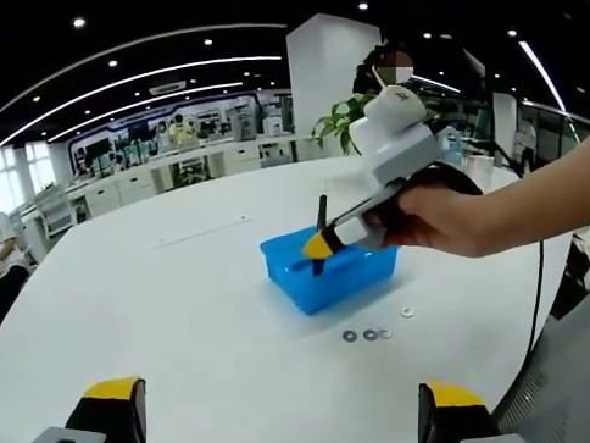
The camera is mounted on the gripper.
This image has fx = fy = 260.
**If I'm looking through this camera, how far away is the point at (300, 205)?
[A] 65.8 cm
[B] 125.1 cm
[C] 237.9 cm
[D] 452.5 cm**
A

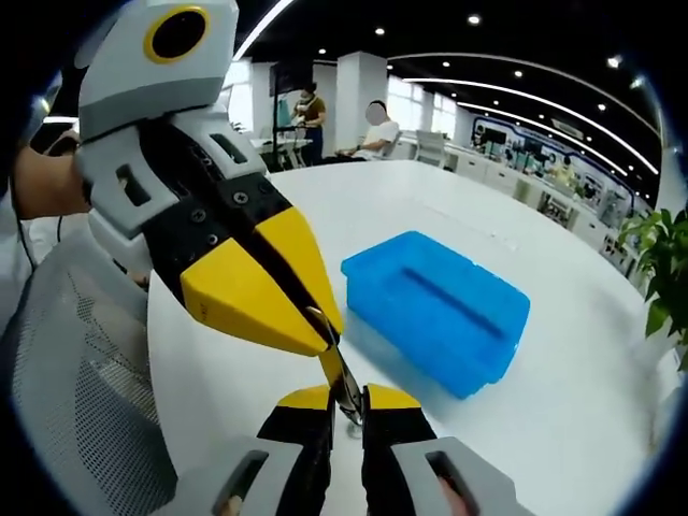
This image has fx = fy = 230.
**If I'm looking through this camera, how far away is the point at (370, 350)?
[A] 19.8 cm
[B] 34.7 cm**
A

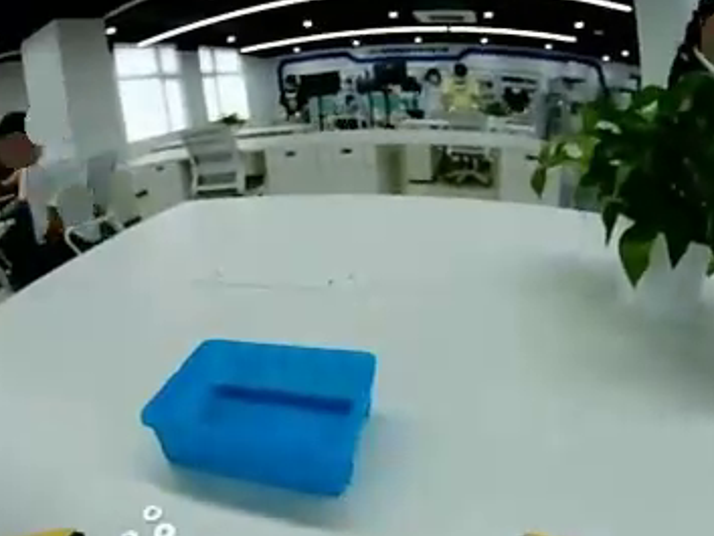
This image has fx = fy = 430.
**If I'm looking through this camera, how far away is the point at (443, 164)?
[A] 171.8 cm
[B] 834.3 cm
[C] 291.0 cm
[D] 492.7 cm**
D

